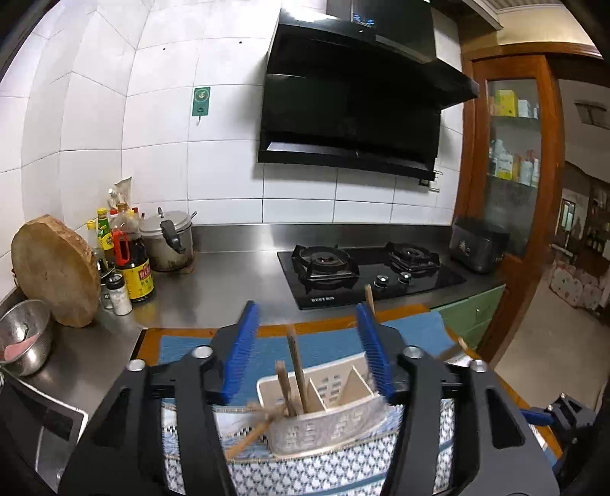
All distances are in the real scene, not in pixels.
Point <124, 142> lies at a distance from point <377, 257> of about 126.5cm.
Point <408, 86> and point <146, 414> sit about 116.4cm from each other.
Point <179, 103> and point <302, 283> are 87.9cm apart.
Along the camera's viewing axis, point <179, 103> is 73.2cm out.
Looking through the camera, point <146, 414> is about 4.6cm away.
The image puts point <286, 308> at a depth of 64.5cm.
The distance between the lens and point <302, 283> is 78.9cm.
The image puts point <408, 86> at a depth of 78.3cm.
